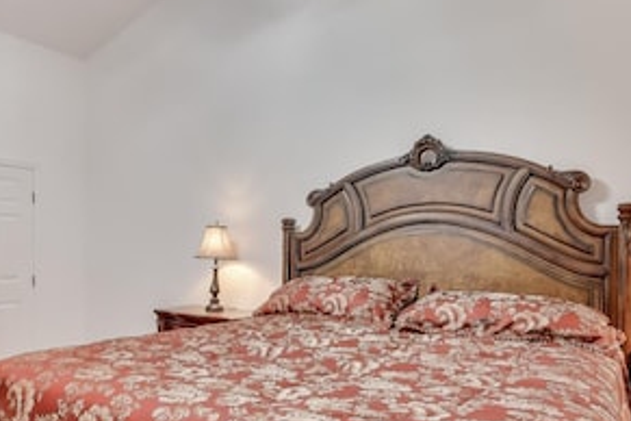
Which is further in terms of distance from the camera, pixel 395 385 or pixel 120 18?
pixel 120 18

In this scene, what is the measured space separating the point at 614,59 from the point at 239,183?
2357 millimetres

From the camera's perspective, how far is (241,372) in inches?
71.3

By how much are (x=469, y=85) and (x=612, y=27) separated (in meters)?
0.74

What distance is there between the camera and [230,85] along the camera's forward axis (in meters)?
4.29

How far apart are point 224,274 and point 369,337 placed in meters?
1.89

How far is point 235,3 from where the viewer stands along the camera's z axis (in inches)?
170

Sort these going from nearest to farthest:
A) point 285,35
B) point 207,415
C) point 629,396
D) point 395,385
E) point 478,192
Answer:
1. point 207,415
2. point 395,385
3. point 629,396
4. point 478,192
5. point 285,35

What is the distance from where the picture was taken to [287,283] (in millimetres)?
3581

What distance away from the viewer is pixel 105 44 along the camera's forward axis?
499 cm

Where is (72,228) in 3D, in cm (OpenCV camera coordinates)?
(-208, 17, 497)

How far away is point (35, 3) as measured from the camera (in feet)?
14.3

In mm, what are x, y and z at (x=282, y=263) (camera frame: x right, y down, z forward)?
(-227, 362, 3911)

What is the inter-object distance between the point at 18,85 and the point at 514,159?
12.2ft

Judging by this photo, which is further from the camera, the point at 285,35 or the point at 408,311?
the point at 285,35

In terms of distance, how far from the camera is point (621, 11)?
3178 mm

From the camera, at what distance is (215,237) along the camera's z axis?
158 inches

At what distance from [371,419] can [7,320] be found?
4.05 m

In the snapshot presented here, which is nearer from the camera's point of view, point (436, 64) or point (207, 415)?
point (207, 415)

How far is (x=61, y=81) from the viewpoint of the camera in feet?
16.2

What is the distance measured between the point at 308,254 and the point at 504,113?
1.39m

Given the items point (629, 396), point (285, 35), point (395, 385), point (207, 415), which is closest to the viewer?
point (207, 415)

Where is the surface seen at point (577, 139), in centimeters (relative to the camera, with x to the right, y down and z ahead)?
(135, -35, 322)
